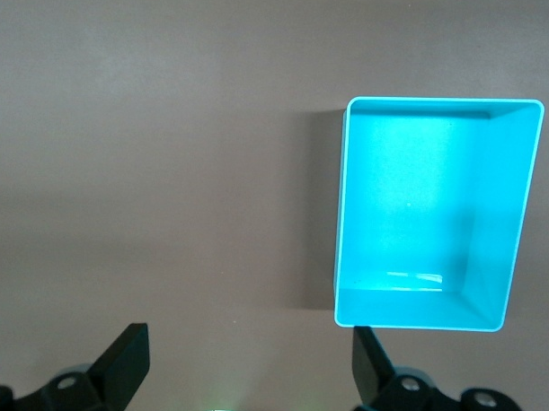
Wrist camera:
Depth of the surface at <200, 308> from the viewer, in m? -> 0.619m
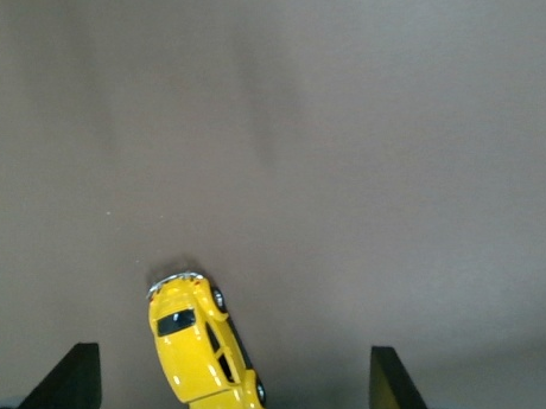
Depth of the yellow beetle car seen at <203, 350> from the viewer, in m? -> 0.277m
